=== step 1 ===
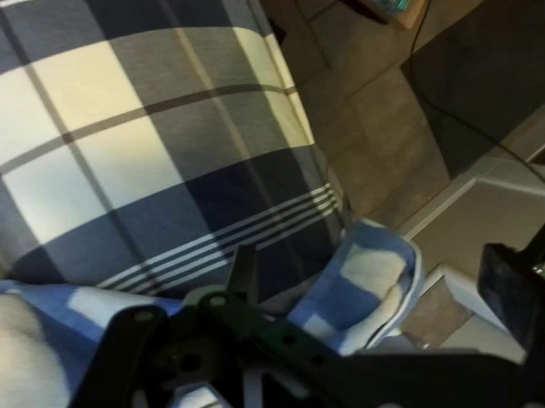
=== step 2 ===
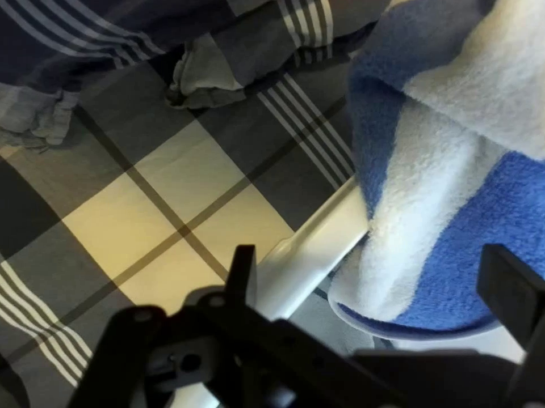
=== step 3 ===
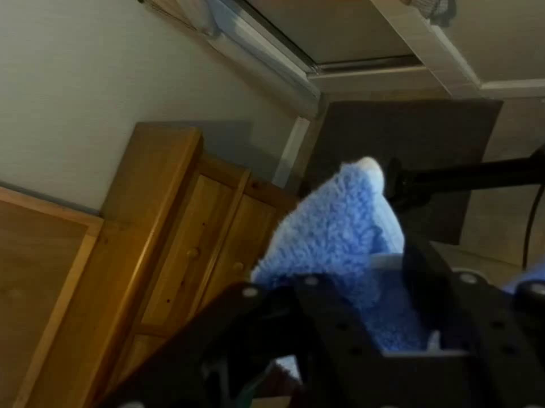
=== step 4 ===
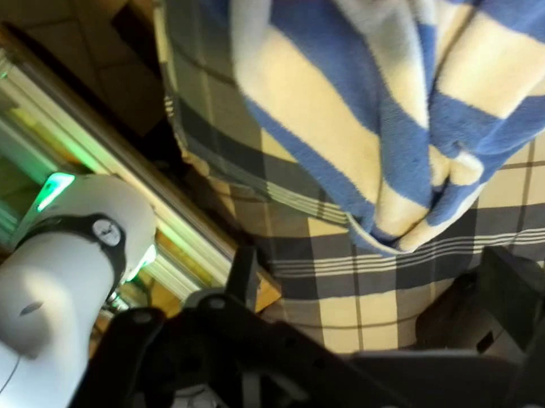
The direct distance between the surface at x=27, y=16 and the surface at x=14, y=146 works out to 0.93 meters.
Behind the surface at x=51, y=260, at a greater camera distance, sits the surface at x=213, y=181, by 0.26 meters.
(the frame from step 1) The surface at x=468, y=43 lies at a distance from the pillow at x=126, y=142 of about 1.74 meters.
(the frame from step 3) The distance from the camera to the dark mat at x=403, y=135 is 1.84 meters.
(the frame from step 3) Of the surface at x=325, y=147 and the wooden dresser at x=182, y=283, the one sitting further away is the surface at x=325, y=147.
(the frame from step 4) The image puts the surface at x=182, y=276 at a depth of 0.66 meters.
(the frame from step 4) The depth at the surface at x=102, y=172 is 0.61 meters.
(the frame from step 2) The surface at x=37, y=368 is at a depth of 0.40 meters.
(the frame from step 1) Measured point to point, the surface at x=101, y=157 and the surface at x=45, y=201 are 0.07 meters apart.
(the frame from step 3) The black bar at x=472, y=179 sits 0.40 meters from the camera.
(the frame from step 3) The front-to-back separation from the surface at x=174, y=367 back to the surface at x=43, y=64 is 1.37 meters.
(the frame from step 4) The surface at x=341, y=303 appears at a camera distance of 0.83 meters.
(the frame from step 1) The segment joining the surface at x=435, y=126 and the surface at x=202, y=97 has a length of 1.57 meters.
